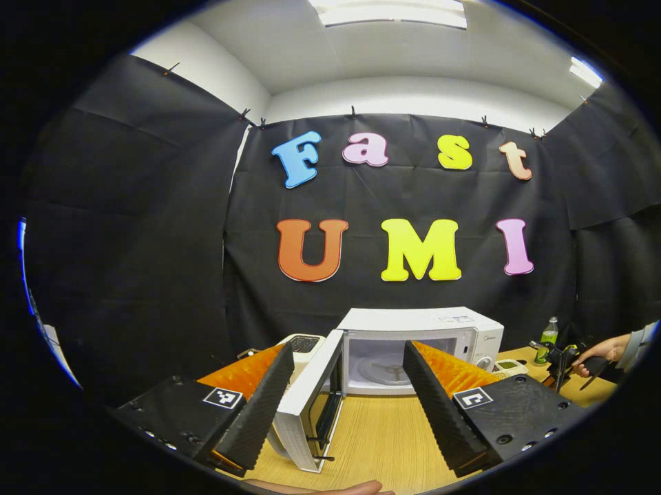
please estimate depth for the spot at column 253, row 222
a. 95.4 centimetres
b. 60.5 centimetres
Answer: a. 95.4 centimetres
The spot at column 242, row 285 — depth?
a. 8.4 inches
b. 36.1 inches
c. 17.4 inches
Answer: b. 36.1 inches
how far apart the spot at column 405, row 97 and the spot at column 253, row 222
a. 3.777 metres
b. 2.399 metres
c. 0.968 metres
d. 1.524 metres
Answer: d. 1.524 metres
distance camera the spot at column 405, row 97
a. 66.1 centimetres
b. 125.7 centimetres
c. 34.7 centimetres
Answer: b. 125.7 centimetres
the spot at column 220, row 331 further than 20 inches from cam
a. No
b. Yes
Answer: b. Yes
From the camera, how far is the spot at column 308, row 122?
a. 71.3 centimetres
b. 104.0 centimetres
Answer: b. 104.0 centimetres
